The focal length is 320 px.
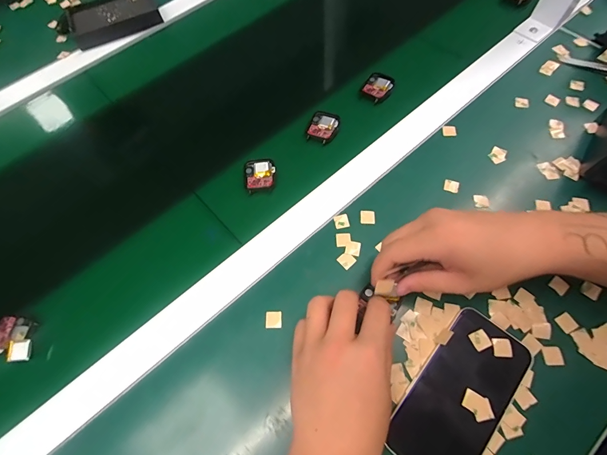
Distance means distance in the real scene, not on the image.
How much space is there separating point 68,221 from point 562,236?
41.34 inches

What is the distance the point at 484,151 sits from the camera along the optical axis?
0.394 metres

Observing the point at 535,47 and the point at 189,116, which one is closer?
the point at 535,47

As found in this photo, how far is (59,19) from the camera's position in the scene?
54.1cm

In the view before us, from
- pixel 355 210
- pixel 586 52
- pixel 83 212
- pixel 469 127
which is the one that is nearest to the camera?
pixel 355 210

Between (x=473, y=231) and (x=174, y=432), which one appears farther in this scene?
(x=174, y=432)

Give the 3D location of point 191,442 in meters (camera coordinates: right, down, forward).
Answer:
(-0.130, 0.249, 0.375)

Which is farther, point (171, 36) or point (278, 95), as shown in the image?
point (278, 95)

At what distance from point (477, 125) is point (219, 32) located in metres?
0.561

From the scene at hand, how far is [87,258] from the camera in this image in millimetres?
902

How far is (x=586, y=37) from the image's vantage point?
18.44 inches

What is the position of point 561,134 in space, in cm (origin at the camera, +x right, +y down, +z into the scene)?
(31.8, -11.5, 39.8)

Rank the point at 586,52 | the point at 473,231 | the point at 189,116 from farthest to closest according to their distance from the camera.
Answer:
1. the point at 189,116
2. the point at 586,52
3. the point at 473,231

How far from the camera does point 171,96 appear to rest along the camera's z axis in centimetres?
97.8

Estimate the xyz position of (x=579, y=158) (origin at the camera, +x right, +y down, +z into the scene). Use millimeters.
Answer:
(327, -83, 383)

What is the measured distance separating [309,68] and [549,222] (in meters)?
0.854

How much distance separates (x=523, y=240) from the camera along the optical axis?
254mm

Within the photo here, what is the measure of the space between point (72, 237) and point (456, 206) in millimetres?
960

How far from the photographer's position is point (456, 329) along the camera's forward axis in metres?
0.298

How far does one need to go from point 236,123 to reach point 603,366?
3.409ft

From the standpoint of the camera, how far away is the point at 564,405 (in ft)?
0.917

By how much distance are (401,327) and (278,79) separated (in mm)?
898

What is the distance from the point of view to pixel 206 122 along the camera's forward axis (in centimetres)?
105.1
